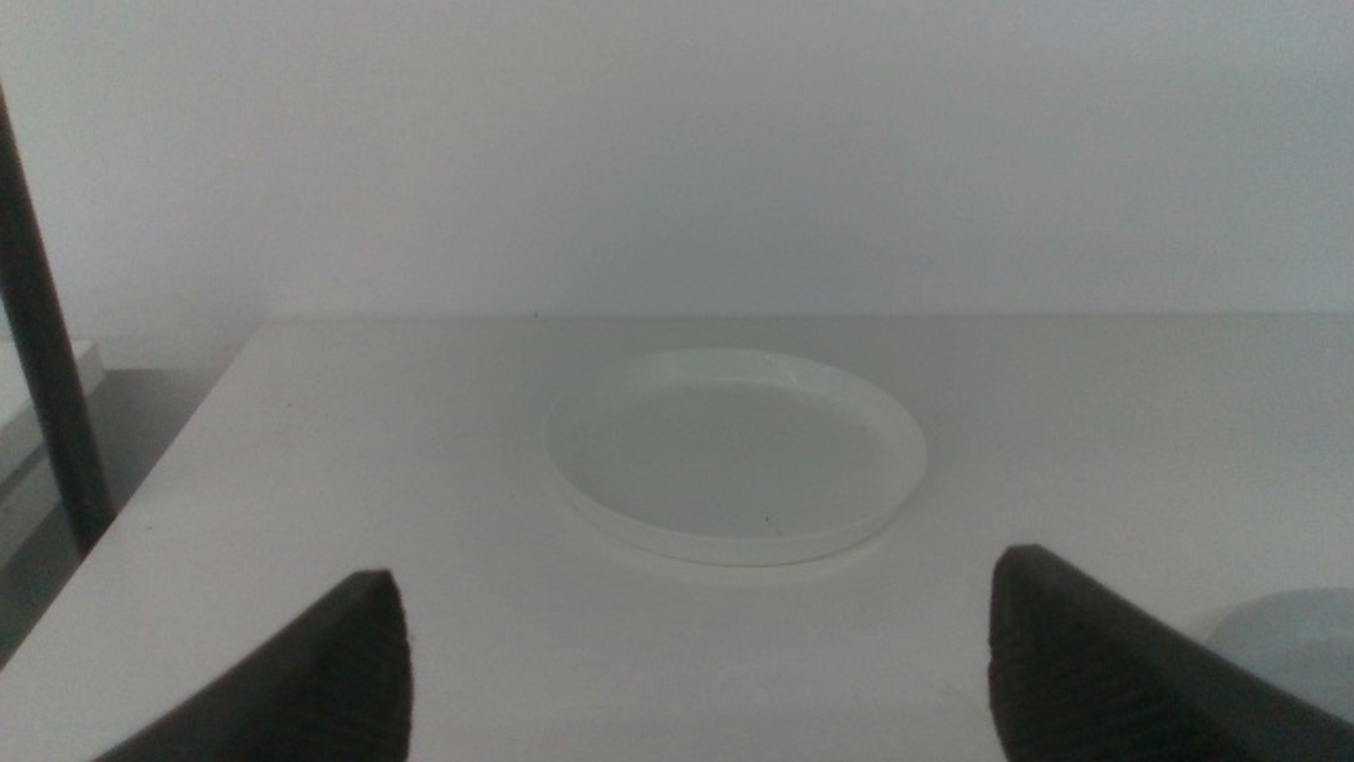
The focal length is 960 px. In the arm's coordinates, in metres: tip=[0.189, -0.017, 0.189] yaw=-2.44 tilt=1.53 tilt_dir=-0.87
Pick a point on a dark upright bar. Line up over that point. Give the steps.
Dark upright bar: at (45, 363)
Spot straight below the gripper: below the picture
Error right in the picture ≈ -0.261 m
Error up in the picture ≈ 0.275 m
Picture right, in the arm's axes = (cos(yaw), sin(yaw)) = (cos(-2.44), sin(-2.44)) = (-0.764, -0.645)
Picture up, in the arm's axes = (-sin(yaw), cos(yaw)) = (0.645, -0.764)
Move = error right × picture right + error up × picture up = -0.261 × (-0.764, -0.645) + 0.275 × (0.645, -0.764) = (0.377, -0.042) m
Target = tip + move = (0.189, -0.017) + (0.377, -0.042) = (0.566, -0.059) m
Distance to move = √(0.377² + (-0.042)²) = 0.379 m
Lined up already (within 0.02 m)? 0.379 ≥ 0.02, so no
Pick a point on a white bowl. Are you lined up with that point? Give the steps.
White bowl: at (737, 454)
Spot straight below the gripper: below the picture
Error right in the picture ≈ 0.035 m
Error up in the picture ≈ 0.329 m
Picture right, in the arm's axes = (cos(yaw), sin(yaw)) = (cos(-2.44), sin(-2.44)) = (-0.764, -0.645)
Picture up, in the arm's axes = (-sin(yaw), cos(yaw)) = (0.645, -0.764)
Move = error right × picture right + error up × picture up = 0.035 × (-0.764, -0.645) + 0.329 × (0.645, -0.764) = (0.185, -0.274) m
Target = tip + move = (0.189, -0.017) + (0.185, -0.274) = (0.374, -0.291) m
Distance to move = √(0.185² + (-0.274)²) = 0.331 m
Lined up (within 0.02 m)? 0.331 ≥ 0.02, so no
